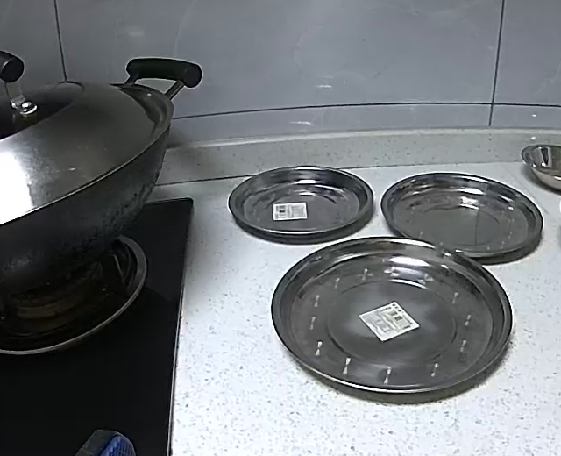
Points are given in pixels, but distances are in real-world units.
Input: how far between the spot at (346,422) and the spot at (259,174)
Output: Just about 427 millimetres.
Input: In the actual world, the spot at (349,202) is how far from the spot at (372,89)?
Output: About 168 millimetres, straight-line.
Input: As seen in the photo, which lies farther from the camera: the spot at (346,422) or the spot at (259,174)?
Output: The spot at (259,174), I'd say.
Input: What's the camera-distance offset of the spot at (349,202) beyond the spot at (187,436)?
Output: That's about 279 millimetres.
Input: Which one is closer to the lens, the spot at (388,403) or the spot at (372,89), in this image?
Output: The spot at (388,403) is closer to the camera.
